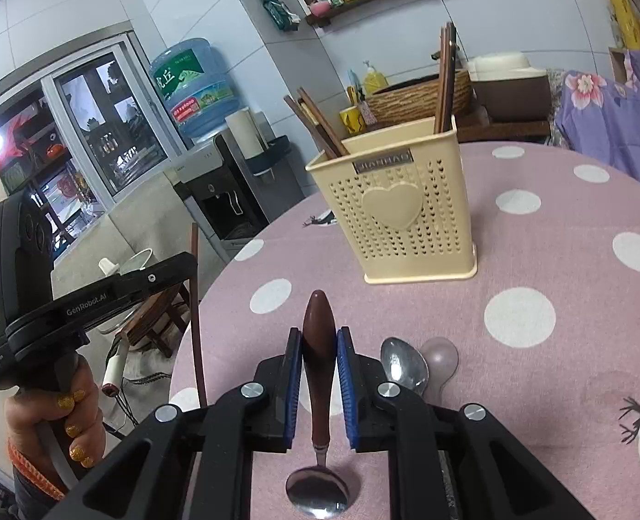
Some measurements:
What's the depth of the surface at x=415, y=368 in this frame? -> 20.2 cm
Any idea how far the surface at x=212, y=204 is from the surface at x=252, y=216? -> 21.2 cm
From this vantage point, how far off is the surface at x=250, y=85? -> 91.9 cm
Is the surface at x=374, y=270 at a shallower depth than the surface at x=212, y=204? -> Yes
Depth estimate for the surface at x=260, y=396, please. -> 7.1 cm
